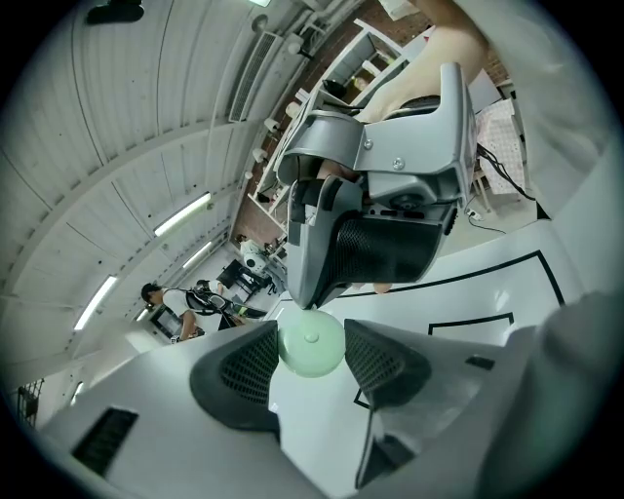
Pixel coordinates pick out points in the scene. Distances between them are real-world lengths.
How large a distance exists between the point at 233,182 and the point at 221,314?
11.953 feet

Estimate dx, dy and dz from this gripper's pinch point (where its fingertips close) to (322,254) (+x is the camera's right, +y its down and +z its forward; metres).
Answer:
(0.001, -0.049, 0.005)

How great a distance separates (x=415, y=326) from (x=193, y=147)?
2.936 m

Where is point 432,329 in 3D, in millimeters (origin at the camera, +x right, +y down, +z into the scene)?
(148, 98, 136)

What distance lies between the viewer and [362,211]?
115mm

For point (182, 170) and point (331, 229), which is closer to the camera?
point (331, 229)

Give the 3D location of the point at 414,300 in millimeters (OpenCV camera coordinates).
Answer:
(154, 75, 186)

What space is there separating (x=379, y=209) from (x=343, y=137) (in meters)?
0.062

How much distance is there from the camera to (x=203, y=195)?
229.1cm

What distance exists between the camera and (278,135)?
5.819 ft

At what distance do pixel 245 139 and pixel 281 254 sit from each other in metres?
2.965

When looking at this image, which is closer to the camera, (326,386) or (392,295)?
(326,386)

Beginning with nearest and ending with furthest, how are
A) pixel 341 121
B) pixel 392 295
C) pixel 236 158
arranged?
pixel 341 121, pixel 392 295, pixel 236 158

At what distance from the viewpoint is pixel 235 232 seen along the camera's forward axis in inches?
218.50

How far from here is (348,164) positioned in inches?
3.76

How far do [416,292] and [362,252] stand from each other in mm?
158

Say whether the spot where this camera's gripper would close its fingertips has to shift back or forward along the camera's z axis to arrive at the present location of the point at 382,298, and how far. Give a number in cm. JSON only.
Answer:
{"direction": "forward", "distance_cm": 12.7}

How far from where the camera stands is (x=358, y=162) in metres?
0.095

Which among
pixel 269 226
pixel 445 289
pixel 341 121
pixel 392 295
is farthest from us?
pixel 269 226

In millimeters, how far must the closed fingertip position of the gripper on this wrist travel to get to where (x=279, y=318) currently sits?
440

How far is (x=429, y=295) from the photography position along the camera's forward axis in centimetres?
17.2

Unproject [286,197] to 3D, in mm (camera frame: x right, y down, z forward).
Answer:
(-479, -1025, 2769)

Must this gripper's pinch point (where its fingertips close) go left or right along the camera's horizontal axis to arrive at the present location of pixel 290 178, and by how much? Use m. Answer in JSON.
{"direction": "left", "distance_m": 0.027}

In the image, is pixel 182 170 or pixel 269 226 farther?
pixel 269 226

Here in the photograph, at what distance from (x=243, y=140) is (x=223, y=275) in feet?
15.162

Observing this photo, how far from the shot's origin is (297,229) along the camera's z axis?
119mm

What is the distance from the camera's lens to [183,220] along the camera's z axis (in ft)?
8.329
